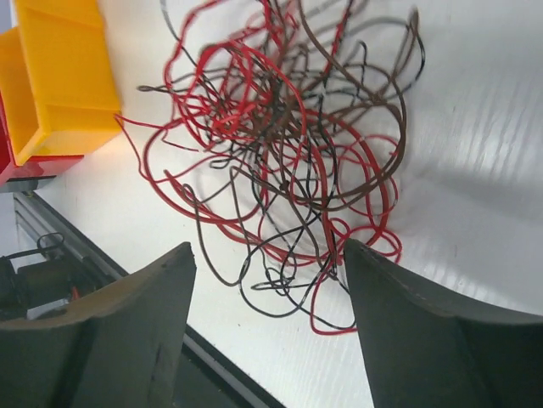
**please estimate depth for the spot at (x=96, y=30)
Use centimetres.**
35.8 cm

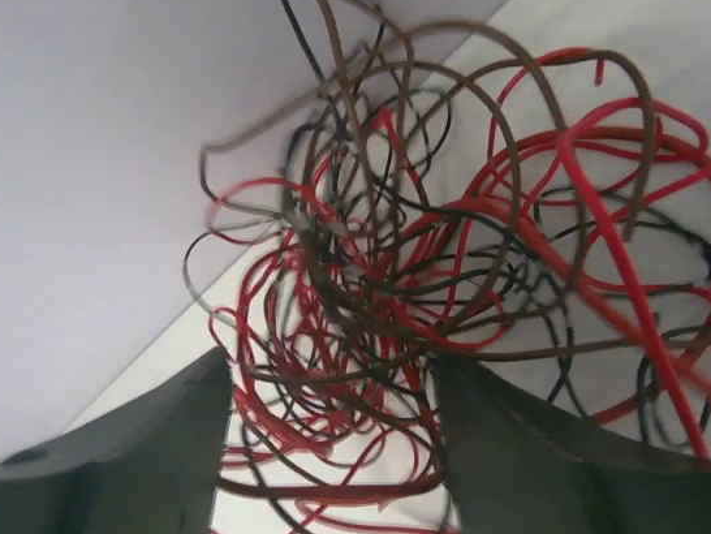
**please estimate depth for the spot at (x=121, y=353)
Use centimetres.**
41.2 cm

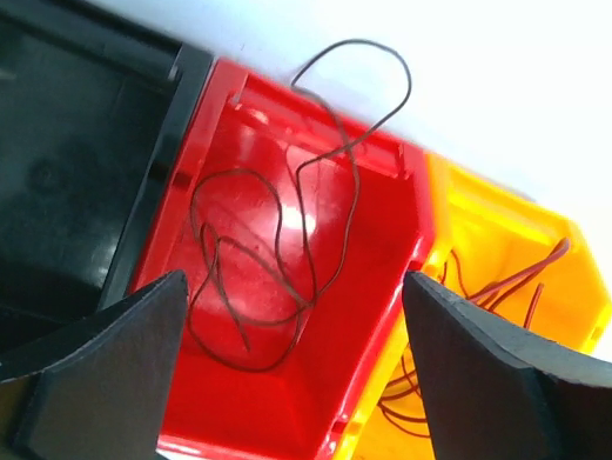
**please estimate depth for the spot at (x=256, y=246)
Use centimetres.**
28.0 cm

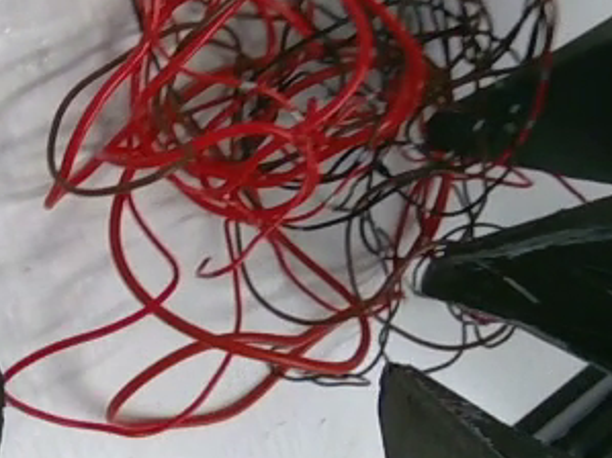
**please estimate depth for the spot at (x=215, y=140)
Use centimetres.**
22.9 cm

